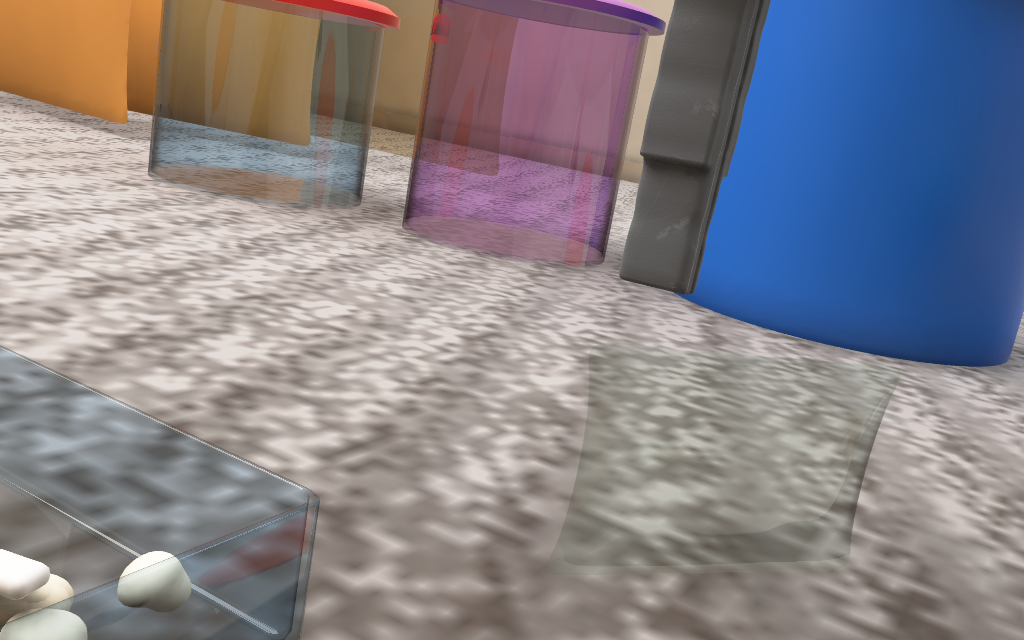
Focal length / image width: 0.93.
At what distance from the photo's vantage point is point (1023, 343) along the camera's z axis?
105.2 cm

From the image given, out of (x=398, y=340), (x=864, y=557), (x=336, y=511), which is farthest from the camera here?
(x=398, y=340)

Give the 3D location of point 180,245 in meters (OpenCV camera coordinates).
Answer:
(-0.276, -0.062, 0.791)

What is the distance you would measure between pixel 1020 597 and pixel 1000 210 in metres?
0.521

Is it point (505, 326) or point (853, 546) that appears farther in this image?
point (505, 326)

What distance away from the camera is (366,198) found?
4.179ft

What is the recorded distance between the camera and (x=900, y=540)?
442mm

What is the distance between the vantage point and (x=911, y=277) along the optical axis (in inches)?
32.79

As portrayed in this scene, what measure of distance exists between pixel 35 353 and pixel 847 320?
65.3cm

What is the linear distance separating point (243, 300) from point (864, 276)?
52.9 centimetres

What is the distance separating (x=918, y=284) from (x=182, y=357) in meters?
0.625

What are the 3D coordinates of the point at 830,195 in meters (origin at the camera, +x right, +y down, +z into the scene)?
(0.280, -0.110, 0.837)

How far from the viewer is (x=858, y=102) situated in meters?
0.816

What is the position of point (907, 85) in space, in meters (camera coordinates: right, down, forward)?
(0.333, -0.198, 0.801)

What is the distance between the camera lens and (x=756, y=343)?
809mm

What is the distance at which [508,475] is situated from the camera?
43.7cm

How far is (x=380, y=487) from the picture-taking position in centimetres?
40.0

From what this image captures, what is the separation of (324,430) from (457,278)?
41.8 cm

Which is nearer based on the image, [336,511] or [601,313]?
[336,511]

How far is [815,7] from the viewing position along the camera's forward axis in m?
0.829

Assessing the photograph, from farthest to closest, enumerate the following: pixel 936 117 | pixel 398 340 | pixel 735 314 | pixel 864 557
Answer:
1. pixel 735 314
2. pixel 936 117
3. pixel 398 340
4. pixel 864 557

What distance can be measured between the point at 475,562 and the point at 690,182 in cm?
15.8

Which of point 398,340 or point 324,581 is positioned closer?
point 324,581
